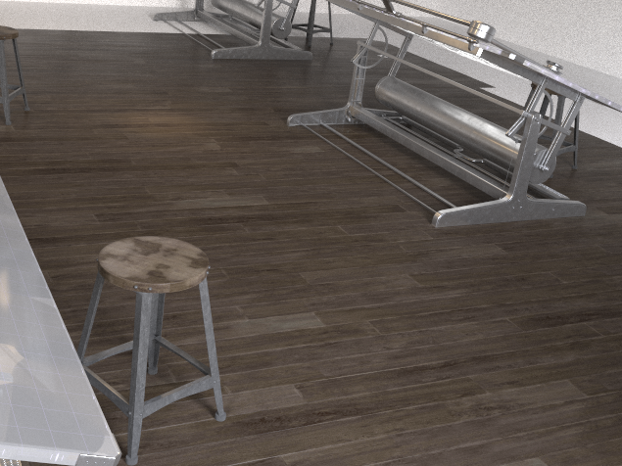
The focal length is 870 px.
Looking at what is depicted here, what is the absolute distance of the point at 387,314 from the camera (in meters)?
3.43

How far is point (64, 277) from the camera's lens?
11.0ft

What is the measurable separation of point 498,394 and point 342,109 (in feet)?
10.6

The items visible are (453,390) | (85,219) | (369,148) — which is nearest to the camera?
(453,390)

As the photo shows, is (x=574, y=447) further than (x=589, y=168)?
No

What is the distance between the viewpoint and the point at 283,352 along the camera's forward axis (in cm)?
306

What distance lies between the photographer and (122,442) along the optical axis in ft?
8.14

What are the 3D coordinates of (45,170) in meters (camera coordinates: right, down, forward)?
(-1.38, -0.32, 4.42)

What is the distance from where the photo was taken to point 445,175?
5.18 metres

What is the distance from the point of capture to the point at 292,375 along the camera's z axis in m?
2.93

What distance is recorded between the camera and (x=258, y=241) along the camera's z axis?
12.9ft

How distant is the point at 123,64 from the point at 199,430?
4849 millimetres

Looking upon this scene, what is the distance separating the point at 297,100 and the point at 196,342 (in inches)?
145

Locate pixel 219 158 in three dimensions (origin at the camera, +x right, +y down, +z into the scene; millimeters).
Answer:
(-526, -432, 4970)

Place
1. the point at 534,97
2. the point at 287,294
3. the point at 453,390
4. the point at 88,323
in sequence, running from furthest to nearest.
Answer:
the point at 534,97
the point at 287,294
the point at 453,390
the point at 88,323

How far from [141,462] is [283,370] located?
682 millimetres

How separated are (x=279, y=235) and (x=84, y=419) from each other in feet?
8.35

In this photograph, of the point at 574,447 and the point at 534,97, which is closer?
the point at 574,447

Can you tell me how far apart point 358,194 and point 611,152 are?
93.0 inches

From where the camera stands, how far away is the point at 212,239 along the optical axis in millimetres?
3884

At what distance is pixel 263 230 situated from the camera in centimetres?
406

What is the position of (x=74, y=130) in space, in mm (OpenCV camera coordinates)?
(-1414, -613, 5109)
